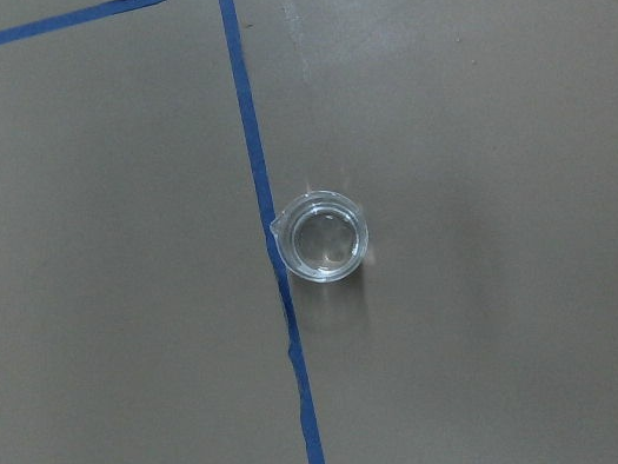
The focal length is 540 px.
Query: Where along the depth axis is the point at (284, 252), counting from the camera? A rough figure will do. Reply in plain English.
Result: In this image, the depth of the point at (284, 252) is roughly 14 in.
Query: Tell me how far into the scene the point at (279, 221) sits, measured from the camera. A rough figure will do. Reply in plain English.
Result: Seen from the camera, the point at (279, 221) lies at a depth of 14 in.
Query: Find the distance between the point at (39, 422) and the camera. A rough figure will do. Reply in plain English.
Result: As far as I can tell, the point at (39, 422) is 14 in from the camera.
Query: Find the depth of the point at (138, 396). A rough figure will do. Reply in plain English.
Result: The point at (138, 396) has a depth from the camera of 14 in.
Query: What's the range from the camera to the point at (40, 53)? A rough figure will do. Reply in plain English.
Result: The point at (40, 53) appears at a camera distance of 15 in.
Query: how far away is the point at (152, 151) from the point at (39, 422)
A rough figure will do. Reply in plain English.
Result: The direct distance between the point at (39, 422) and the point at (152, 151) works out to 8 in.
Query: How far away does the point at (152, 151) sit from the point where this was shot? A rough figure will do. Reply in plain English.
Result: Along the camera's viewing axis, the point at (152, 151) is 14 in out.
Query: Tell me if the point at (605, 360) is beyond 21 in from the camera.
Result: No
